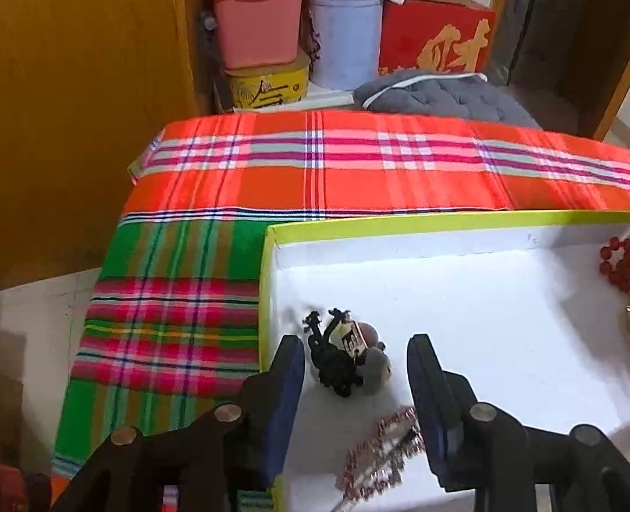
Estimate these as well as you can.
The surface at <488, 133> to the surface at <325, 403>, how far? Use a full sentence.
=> The surface at <325, 403> lies at a distance from the surface at <488, 133> of about 0.267 meters.
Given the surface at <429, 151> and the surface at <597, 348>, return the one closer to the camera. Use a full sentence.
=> Comparing how far the surface at <429, 151> and the surface at <597, 348> are from the camera, the nearer is the surface at <597, 348>.
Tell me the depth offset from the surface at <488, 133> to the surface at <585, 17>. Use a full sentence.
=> Seen from the camera, the surface at <585, 17> lies further off than the surface at <488, 133> by about 0.834 meters.
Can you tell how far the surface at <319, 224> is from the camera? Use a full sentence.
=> As far as I can tell, the surface at <319, 224> is 0.174 meters from the camera.
